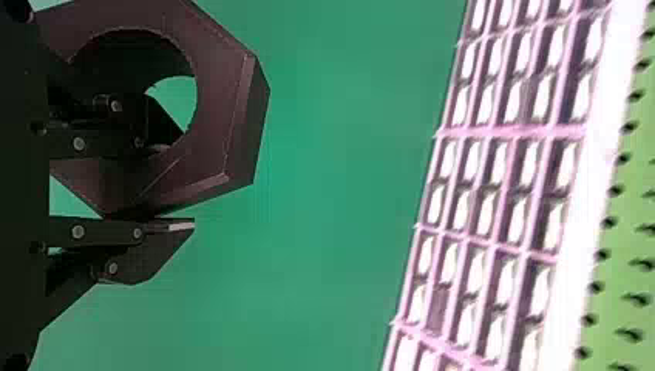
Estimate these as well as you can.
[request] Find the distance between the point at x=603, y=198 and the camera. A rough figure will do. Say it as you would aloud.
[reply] forty-nine centimetres
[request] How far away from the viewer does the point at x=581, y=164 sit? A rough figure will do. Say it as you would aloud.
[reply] forty-two centimetres
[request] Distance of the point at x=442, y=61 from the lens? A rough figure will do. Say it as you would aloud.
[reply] fifty-seven centimetres
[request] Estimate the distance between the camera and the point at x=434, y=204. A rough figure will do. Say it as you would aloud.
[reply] fifty-five centimetres
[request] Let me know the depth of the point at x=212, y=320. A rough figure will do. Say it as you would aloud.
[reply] forty-two centimetres
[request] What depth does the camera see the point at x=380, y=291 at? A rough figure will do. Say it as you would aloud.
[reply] fifty-five centimetres
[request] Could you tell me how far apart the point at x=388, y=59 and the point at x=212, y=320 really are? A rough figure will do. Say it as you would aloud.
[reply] forty-four centimetres
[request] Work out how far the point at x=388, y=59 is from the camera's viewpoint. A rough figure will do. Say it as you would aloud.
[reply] fifty centimetres
